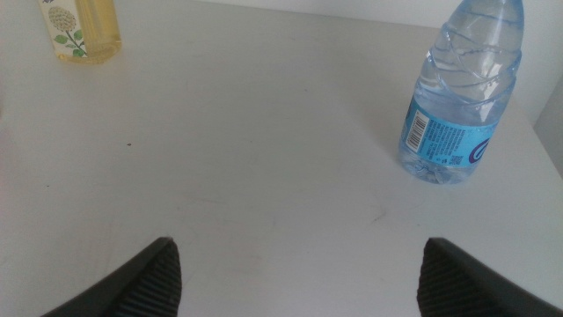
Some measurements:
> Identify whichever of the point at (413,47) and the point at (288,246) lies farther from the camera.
point at (413,47)
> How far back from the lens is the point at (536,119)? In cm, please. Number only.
64.1
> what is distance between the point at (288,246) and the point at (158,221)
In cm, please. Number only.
8.9
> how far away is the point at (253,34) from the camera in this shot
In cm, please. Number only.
52.0
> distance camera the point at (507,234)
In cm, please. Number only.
28.3
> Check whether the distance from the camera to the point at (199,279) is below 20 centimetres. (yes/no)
No.
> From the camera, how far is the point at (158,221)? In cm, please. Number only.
26.9
